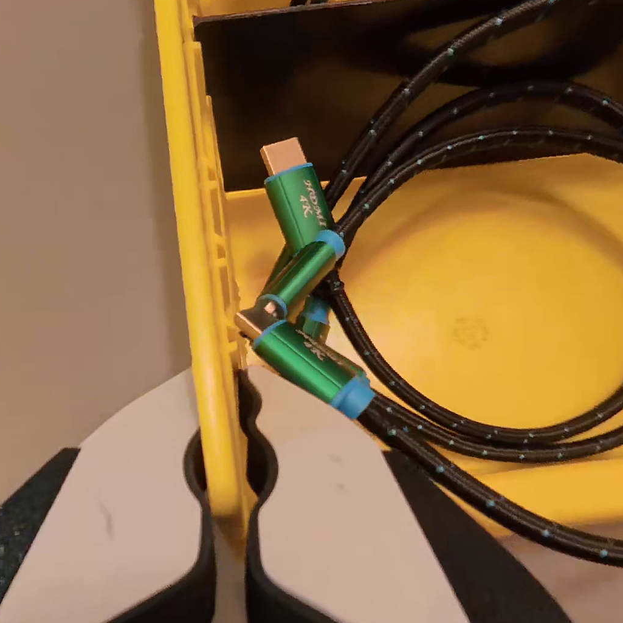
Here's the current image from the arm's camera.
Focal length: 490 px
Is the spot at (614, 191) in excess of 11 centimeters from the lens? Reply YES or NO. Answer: YES.
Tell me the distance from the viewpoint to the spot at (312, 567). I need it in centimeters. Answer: About 6.7 centimeters.
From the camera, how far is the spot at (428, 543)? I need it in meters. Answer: Depth: 0.074 meters.
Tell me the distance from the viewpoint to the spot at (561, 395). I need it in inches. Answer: 8.0 inches, roughly.
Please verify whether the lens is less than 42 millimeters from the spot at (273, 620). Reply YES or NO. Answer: NO.
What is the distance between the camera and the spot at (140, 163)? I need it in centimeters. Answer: Maybe 23.1 centimeters.
